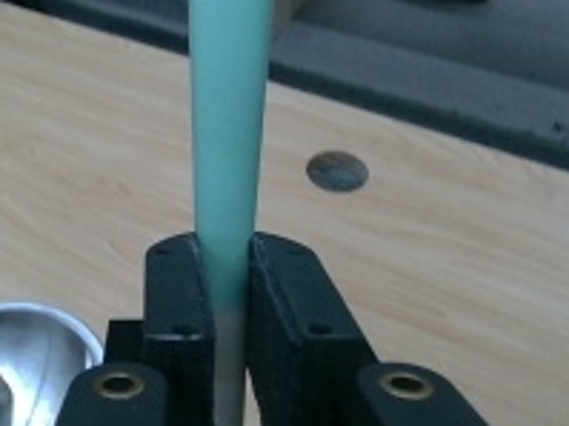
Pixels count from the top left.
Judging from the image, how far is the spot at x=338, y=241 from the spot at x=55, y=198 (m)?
0.223 meters
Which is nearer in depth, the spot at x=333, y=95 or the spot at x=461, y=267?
the spot at x=461, y=267
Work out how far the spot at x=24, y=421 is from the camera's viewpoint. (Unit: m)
0.348 meters
